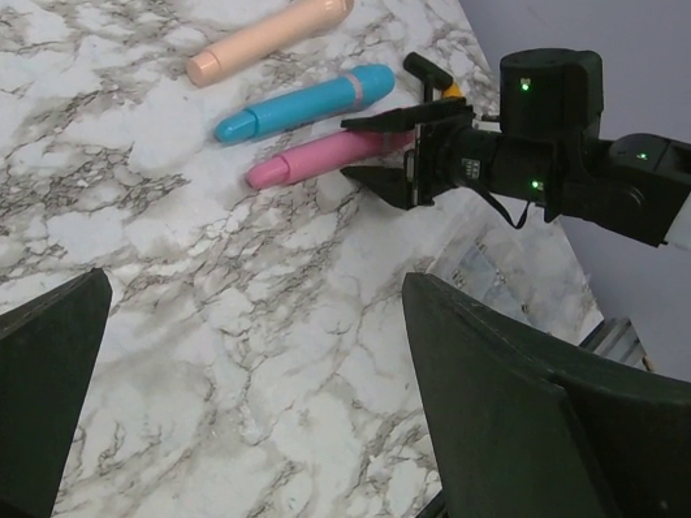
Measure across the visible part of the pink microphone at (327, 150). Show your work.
True span ≈ 3.3 cm
Edge pixels: (323, 138), (333, 169)
Span in the image = √((333 - 323)² + (169 - 138)²) = 33 px
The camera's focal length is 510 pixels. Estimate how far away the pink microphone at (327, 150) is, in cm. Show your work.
Distance = focal length × true span / span in the image = 510 × 3.3 / 33 = 51.0 cm
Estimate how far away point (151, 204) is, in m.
0.430
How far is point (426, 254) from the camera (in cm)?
59.2
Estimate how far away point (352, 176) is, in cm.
54.3
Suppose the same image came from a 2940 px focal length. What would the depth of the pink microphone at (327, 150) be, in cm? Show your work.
Distance = focal length × true span / span in the image = 2940 × 3.3 / 33 = 294.0 cm
